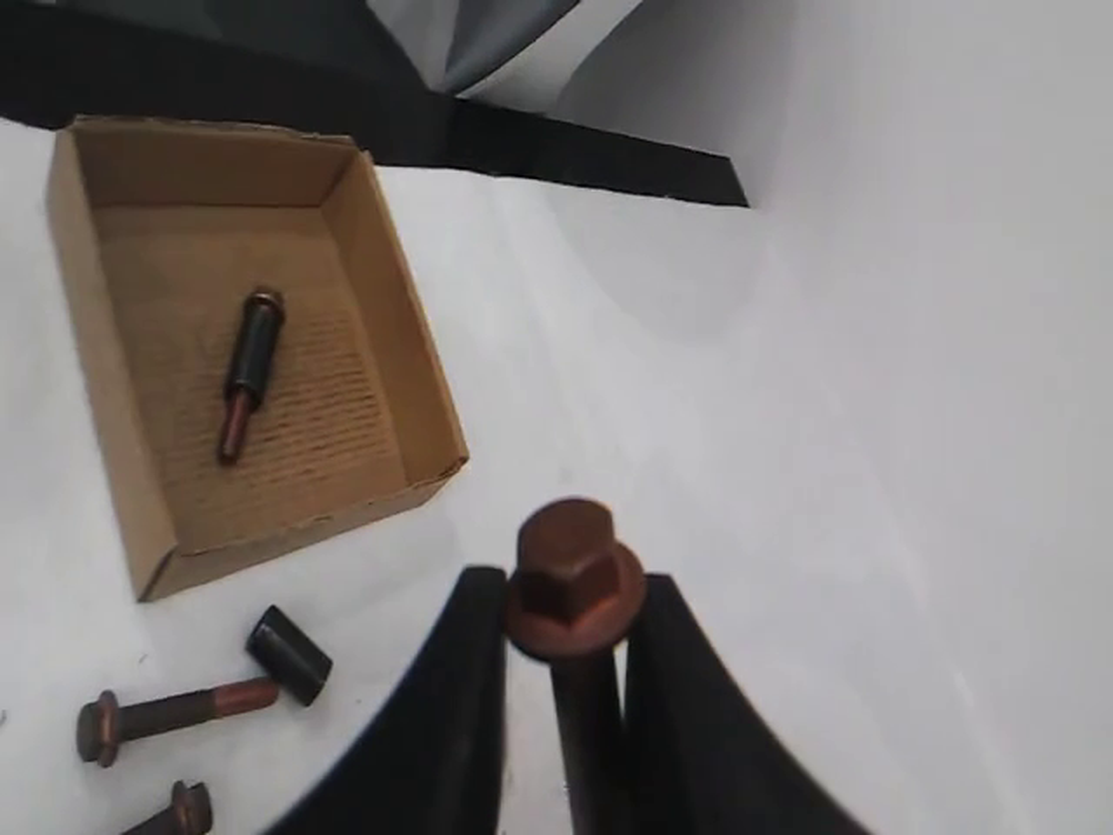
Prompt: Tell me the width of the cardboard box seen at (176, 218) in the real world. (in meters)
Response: Best guess: 0.140 meters.

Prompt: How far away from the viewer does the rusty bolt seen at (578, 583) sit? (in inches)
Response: Looks like 3.8 inches.

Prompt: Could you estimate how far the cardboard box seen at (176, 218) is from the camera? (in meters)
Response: I'd say 0.381 meters.

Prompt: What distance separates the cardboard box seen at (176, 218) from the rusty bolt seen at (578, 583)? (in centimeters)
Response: Close to 34.4 centimeters.

